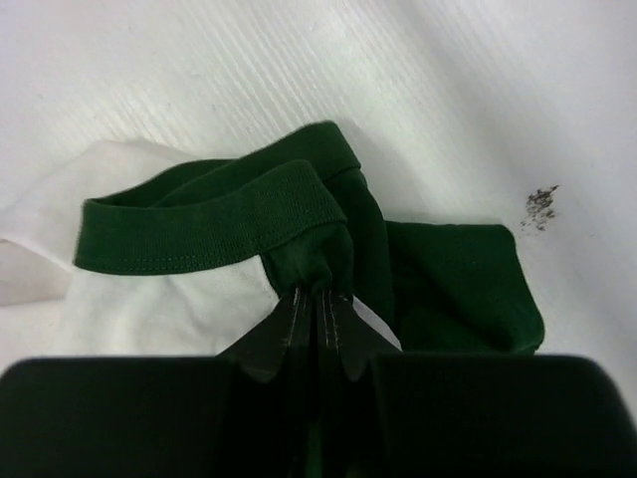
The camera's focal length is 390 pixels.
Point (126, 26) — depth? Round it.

19 centimeters

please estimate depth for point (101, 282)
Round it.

15 centimeters

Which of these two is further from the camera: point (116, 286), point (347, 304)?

point (116, 286)

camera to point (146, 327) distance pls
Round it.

15 centimeters

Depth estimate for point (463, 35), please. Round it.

16 centimeters

